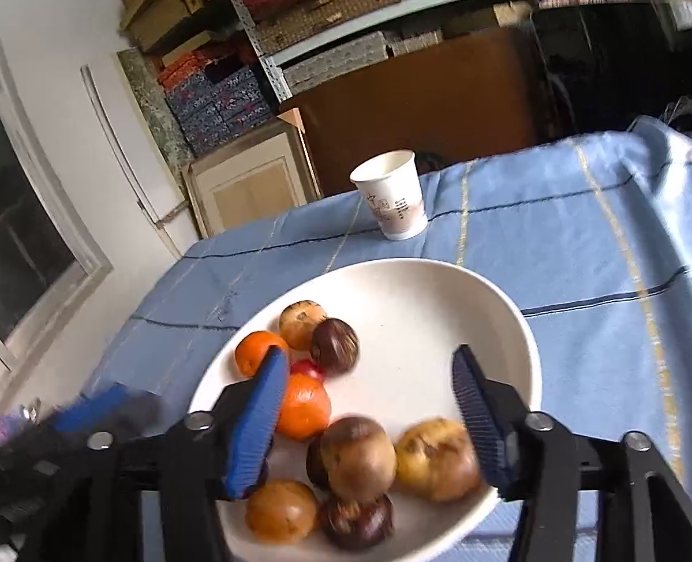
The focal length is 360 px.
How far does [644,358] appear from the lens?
0.164m

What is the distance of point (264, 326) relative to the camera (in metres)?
0.319

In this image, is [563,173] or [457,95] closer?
[563,173]

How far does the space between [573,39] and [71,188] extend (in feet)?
5.884

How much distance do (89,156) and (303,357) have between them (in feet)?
4.700

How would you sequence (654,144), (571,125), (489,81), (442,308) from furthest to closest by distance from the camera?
(489,81) > (571,125) > (654,144) > (442,308)

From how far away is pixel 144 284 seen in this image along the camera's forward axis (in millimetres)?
1352

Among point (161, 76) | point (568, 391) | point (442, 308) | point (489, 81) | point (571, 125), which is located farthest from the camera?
point (161, 76)

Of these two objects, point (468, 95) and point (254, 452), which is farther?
point (468, 95)

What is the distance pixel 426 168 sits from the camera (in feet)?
3.813

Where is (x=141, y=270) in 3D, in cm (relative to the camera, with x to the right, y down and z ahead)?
(-87.8, -3.3, 134.0)

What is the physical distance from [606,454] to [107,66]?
1.803m

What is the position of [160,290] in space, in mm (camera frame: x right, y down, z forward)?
(-336, 20, 579)

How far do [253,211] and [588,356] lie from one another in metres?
1.378

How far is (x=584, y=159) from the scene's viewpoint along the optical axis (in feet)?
1.148

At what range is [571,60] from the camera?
71.0 centimetres

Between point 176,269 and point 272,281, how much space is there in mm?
285

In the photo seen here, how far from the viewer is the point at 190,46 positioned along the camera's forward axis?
1.251 metres

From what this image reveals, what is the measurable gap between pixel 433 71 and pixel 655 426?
1.128m

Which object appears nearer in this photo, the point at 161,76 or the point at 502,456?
the point at 502,456

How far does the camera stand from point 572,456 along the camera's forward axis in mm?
59

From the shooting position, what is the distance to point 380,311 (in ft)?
0.983

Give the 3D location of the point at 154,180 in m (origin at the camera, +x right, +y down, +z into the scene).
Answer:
(-0.873, -0.441, 1.398)
